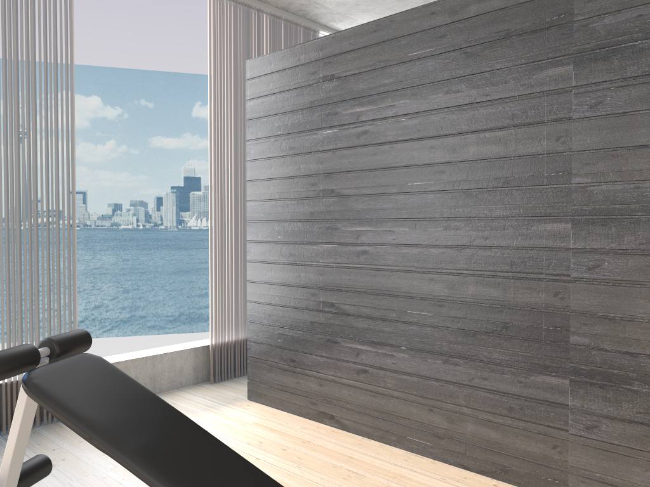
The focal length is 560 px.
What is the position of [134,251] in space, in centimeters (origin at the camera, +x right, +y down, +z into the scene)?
(-1049, 44, 3105)

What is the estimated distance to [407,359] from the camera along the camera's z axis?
274cm

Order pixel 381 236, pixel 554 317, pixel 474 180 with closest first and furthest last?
pixel 554 317
pixel 474 180
pixel 381 236

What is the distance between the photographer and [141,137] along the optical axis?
30994 mm

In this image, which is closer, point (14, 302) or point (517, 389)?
point (517, 389)

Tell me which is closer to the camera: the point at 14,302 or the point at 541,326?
the point at 541,326

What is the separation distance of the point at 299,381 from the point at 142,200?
2974 centimetres

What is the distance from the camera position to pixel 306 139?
3179mm

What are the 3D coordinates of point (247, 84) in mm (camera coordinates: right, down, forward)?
(-482, -993, 3515)

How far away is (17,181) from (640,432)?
3.11 metres

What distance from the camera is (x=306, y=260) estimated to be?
10.5 ft

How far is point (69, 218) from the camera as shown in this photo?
3204mm

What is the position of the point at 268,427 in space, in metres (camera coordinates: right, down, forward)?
(-0.31, 1.01, 3.09)

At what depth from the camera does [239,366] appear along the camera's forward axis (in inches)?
162

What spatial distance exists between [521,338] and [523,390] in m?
0.22

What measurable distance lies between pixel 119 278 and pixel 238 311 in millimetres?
28827

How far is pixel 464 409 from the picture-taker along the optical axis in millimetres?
2539

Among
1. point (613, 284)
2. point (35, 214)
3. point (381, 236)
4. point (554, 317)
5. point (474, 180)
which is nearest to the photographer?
point (613, 284)

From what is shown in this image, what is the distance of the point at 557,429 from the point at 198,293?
102ft

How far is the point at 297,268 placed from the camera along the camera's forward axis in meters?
3.25

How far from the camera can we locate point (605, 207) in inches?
83.5

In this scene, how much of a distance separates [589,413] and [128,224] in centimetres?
3111

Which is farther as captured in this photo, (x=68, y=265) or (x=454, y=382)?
(x=68, y=265)
